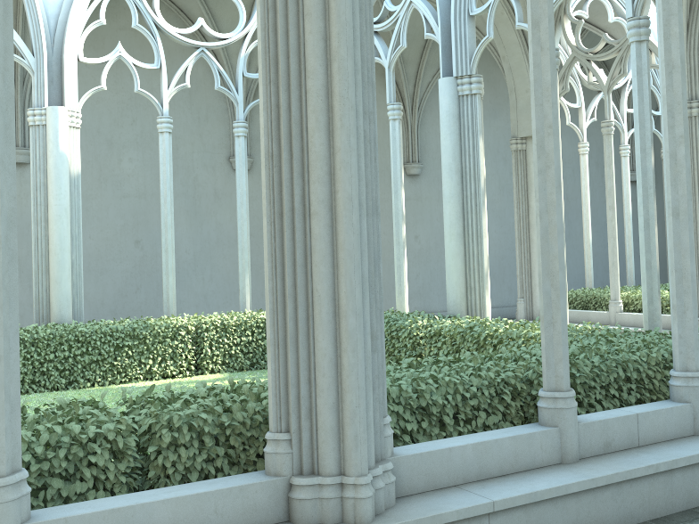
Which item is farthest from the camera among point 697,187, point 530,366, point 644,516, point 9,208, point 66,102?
point 697,187

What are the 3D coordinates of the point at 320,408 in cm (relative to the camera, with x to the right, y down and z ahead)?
(-15, 75, 409)

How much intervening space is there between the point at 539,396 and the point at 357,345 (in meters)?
1.65

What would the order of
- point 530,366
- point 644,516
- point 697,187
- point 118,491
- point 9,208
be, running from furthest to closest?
1. point 697,187
2. point 530,366
3. point 644,516
4. point 118,491
5. point 9,208

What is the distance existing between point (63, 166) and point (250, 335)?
12.2ft

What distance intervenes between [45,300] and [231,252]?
626 centimetres

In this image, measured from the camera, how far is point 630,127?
23501 millimetres

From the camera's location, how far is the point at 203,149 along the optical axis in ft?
56.3

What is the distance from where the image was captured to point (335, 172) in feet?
13.4

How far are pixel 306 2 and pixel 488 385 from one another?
2795 mm

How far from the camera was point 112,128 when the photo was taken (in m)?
16.2

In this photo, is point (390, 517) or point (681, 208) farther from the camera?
point (681, 208)

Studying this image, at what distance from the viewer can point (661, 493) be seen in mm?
5050

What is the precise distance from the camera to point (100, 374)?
1105 cm

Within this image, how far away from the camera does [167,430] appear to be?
13.7 ft

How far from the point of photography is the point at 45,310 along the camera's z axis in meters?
11.5

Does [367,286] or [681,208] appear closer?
[367,286]

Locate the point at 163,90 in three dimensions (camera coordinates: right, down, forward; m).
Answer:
(-2.95, -2.72, 12.46)

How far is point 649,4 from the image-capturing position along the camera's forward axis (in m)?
13.5

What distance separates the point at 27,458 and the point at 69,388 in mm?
7272

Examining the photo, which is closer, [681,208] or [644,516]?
[644,516]

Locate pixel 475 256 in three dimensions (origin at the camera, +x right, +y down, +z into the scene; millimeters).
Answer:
(1649, -78, 10338)

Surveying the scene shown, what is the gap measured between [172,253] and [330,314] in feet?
29.1
